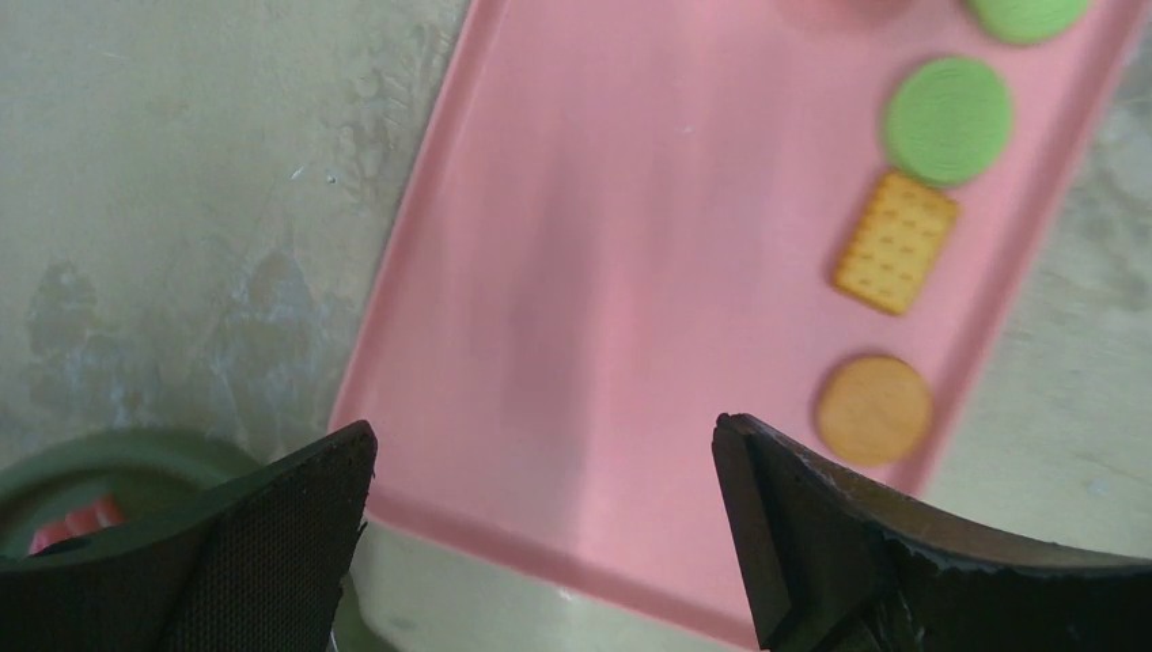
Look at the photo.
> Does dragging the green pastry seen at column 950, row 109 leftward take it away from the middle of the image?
No.
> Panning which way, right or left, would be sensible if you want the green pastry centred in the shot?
Right.
